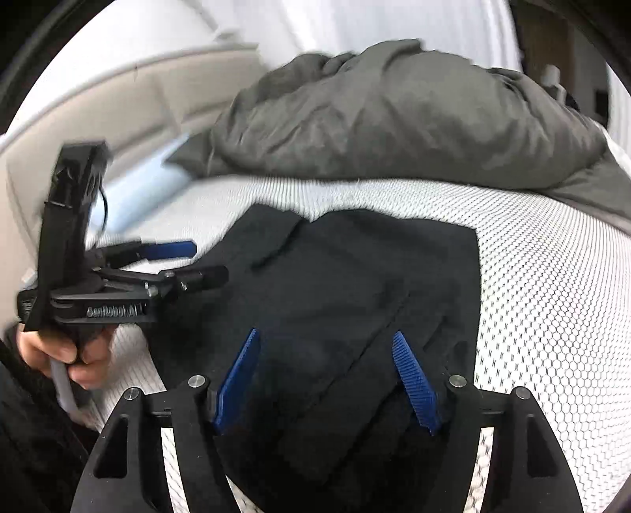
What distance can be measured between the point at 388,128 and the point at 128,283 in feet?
1.47

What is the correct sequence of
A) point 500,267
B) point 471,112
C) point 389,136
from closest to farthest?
point 500,267 < point 471,112 < point 389,136

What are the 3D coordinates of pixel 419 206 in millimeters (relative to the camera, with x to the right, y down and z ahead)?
(153, -102, 359)

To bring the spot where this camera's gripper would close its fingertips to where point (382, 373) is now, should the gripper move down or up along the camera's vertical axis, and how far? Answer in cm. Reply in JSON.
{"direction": "down", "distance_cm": 2.7}

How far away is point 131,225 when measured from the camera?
544 mm

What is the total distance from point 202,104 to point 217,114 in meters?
0.12

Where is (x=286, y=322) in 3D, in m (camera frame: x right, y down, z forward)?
(-0.029, 0.040, 0.178)

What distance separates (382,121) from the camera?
1.247 ft

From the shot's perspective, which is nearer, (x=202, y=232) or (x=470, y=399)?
(x=470, y=399)

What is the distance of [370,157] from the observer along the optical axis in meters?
0.43

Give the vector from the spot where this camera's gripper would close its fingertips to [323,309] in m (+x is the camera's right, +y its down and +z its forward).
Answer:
(-0.002, -0.007, 0.053)

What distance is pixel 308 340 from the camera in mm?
163

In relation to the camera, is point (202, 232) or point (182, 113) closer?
point (202, 232)

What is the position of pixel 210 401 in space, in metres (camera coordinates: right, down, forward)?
(-0.037, 0.043, 0.064)

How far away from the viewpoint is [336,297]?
18.8 cm

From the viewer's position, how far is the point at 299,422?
0.12 meters

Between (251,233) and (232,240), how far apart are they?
2.6 centimetres

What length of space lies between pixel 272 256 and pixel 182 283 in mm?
115

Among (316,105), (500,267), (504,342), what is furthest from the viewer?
(316,105)

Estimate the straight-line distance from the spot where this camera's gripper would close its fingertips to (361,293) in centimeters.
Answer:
6.6

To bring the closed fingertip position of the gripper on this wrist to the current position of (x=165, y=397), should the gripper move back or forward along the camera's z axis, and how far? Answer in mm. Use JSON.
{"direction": "back", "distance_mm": 67}

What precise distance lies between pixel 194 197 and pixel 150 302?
60.3 cm

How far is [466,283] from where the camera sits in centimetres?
18.2

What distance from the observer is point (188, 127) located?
1.00 m

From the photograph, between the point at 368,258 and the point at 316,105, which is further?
the point at 316,105

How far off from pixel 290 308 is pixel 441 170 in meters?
0.38

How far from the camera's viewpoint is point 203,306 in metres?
0.20
